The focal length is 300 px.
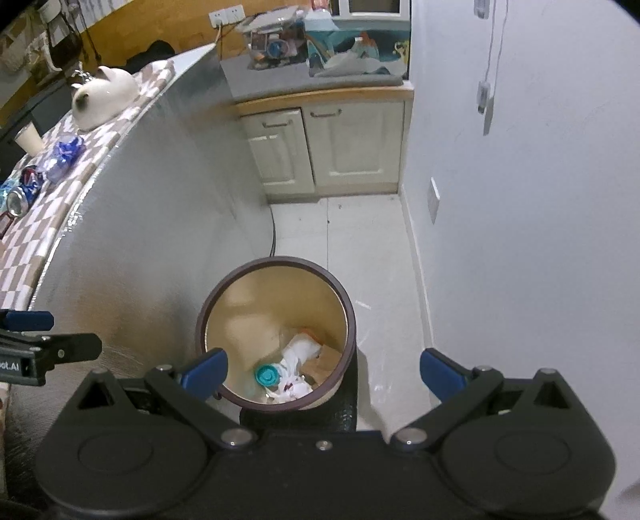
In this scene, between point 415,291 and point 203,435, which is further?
point 415,291

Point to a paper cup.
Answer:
(29, 140)

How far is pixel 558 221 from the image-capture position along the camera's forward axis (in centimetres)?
24.9

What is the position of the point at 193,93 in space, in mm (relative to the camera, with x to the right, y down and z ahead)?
(-307, -420, 535)

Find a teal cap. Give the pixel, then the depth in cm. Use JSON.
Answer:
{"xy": [267, 375], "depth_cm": 61.1}

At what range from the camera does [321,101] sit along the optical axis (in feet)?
2.721

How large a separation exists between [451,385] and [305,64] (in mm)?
1132

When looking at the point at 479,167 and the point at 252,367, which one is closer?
the point at 479,167

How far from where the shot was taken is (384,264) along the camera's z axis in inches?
41.45

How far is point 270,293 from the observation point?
1.766ft

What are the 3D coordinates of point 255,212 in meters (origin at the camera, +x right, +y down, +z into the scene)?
(-0.237, -0.216, 0.956)

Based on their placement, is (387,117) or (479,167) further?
(387,117)

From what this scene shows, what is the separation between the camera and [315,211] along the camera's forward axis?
1.210 metres

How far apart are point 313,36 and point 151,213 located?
70.9 cm

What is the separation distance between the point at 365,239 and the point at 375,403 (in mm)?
596

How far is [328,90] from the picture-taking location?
804 millimetres

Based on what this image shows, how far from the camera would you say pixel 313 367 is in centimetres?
59.4

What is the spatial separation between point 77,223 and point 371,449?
1.339 feet

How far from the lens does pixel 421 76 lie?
66.1 centimetres
